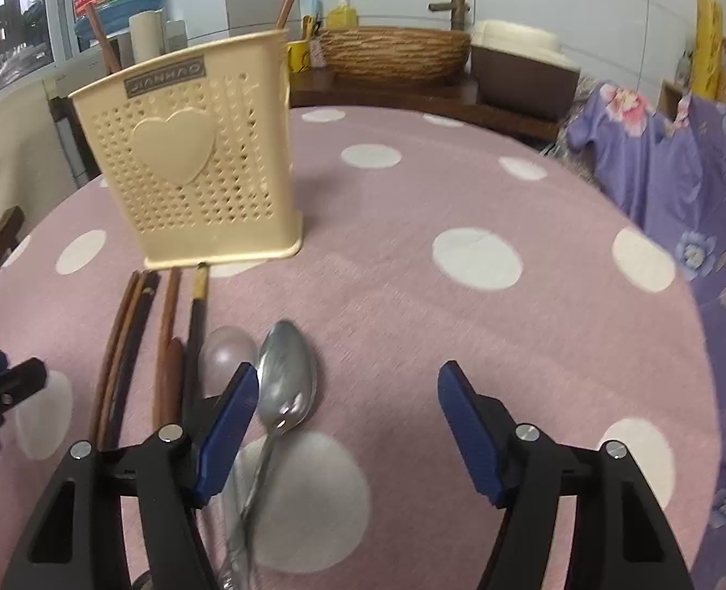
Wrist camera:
1. distance camera the spot at pixel column 196, row 199
(a) 19.1 centimetres (b) 9.2 centimetres (c) 39.6 centimetres
a
2. Which sits in front relative to the camera, the spot at pixel column 340, row 97 or the spot at pixel column 363, row 517?
(a) the spot at pixel column 340, row 97 (b) the spot at pixel column 363, row 517
b
3. What is the distance between the camera and the spot at pixel column 225, row 63?
(a) 24.6 centimetres (b) 12.9 centimetres
b
4. How far into the scene is the spot at pixel column 514, row 335, counting from the camera?
(a) 12.2 centimetres (b) 18.6 centimetres
b
5. Depth check: which is nearer the camera, the spot at pixel column 289, row 444 or the spot at pixel column 196, row 15?
(a) the spot at pixel column 289, row 444 (b) the spot at pixel column 196, row 15
a
6. Could you work out the distance between the spot at pixel column 514, row 335 and the spot at pixel column 340, row 97?
(a) 107.7 centimetres (b) 63.6 centimetres
b
7. The spot at pixel column 289, row 444 to the spot at pixel column 225, row 63, how far?
(a) 5.1 centimetres (b) 9.9 centimetres (c) 2.6 centimetres (d) 19.3 centimetres
d
